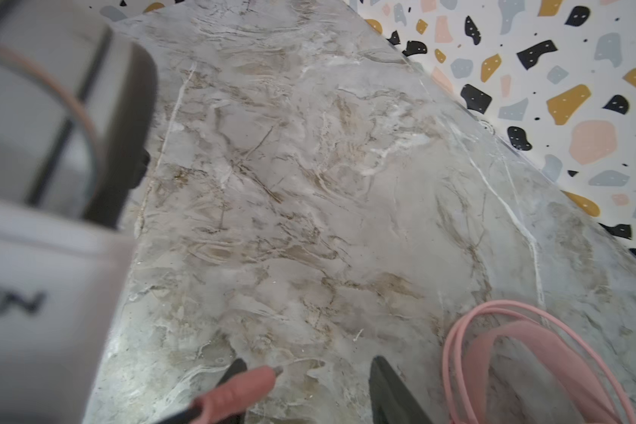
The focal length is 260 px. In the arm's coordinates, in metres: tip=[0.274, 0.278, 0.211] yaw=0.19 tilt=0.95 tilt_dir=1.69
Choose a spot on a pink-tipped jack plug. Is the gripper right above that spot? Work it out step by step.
Pink-tipped jack plug: at (225, 401)
Spot straight below the gripper: (288, 367)
Gap right in the picture ≈ -0.026 m
Gap up in the picture ≈ -0.006 m
Picture right, in the arm's axes = (cos(yaw), sin(yaw)) = (cos(0.19), sin(0.19)) = (0.982, 0.189)
Picture up, in the arm's axes = (-sin(yaw), cos(yaw)) = (-0.189, 0.982)
Move = gap right × picture right + gap up × picture up = -0.026 × (0.982, 0.189) + (-0.006) × (-0.189, 0.982) = (-0.024, -0.011) m
New position = tip + move = (0.274, 0.278) + (-0.024, -0.011) = (0.250, 0.267) m
Length of the move = √((-0.024)² + (-0.011)²) = 0.026 m
Lined up (within 0.02 m)? 0.026 ≥ 0.02, so no
